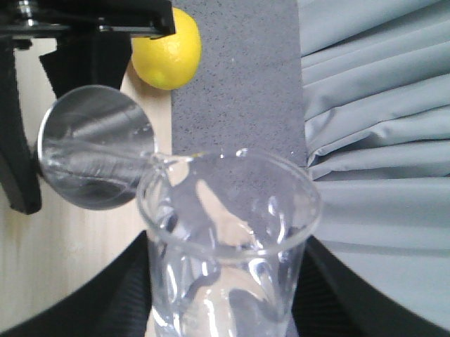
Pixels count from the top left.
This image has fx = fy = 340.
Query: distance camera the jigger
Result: 14.3 centimeters
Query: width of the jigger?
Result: 4.4 centimeters
